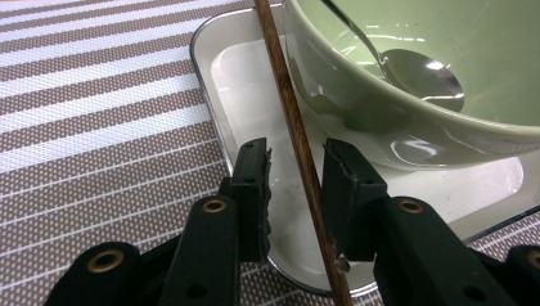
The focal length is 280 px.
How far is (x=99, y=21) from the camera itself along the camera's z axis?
0.18m

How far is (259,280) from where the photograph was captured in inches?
4.24

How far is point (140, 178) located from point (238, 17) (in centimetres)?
10.3

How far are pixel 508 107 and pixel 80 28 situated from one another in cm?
23.2

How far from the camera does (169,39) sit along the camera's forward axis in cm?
17.1

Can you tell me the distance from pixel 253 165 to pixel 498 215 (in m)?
0.12

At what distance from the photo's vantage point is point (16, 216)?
114mm

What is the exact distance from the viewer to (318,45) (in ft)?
0.26

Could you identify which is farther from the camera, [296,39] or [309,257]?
[309,257]

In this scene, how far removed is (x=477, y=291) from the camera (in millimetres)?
47

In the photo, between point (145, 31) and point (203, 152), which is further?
point (145, 31)

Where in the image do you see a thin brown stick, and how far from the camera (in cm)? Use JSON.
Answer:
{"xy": [300, 147], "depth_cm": 9.6}

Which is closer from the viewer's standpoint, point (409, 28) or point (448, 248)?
point (448, 248)

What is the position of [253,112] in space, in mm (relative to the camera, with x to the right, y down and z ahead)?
(-8, -21, 145)

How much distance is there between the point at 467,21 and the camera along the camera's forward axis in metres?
0.14

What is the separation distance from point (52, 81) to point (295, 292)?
0.16 m

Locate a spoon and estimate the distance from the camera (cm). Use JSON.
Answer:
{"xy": [422, 72], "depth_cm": 14.3}

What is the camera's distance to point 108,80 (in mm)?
152

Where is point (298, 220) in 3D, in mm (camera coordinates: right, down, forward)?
(12, 29, 119)

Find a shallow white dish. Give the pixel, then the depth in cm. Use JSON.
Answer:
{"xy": [242, 81], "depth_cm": 15.5}
